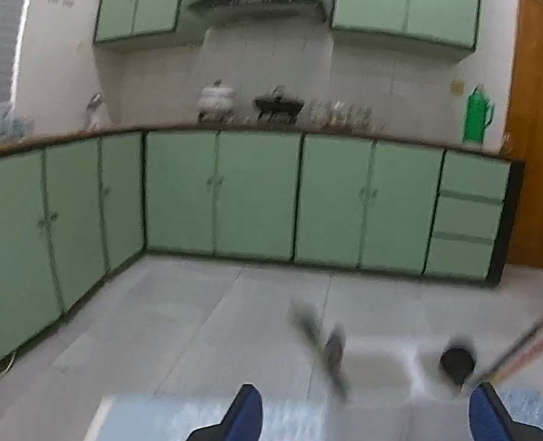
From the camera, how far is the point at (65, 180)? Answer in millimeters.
About 1529 millimeters from the camera.
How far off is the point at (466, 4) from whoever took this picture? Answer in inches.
I'd estimate 66.8 inches.
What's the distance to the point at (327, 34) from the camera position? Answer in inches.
About 91.6 inches from the camera.
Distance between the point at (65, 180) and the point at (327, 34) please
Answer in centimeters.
The distance is about 176.4 centimeters.
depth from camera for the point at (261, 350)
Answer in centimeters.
Maybe 139.2 centimeters.
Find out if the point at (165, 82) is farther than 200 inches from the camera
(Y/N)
N
